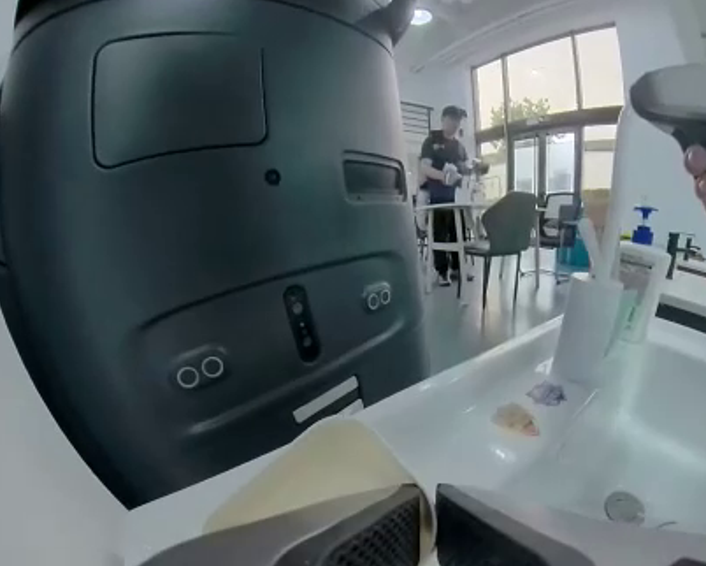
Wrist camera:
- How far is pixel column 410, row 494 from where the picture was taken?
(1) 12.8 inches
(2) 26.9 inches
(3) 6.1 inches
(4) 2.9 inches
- 4
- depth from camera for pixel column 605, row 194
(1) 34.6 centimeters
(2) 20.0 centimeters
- 2
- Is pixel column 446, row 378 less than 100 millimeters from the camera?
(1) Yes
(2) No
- 2
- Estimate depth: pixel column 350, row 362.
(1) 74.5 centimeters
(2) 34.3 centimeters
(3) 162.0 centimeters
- 2
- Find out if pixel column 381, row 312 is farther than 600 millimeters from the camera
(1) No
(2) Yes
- 1
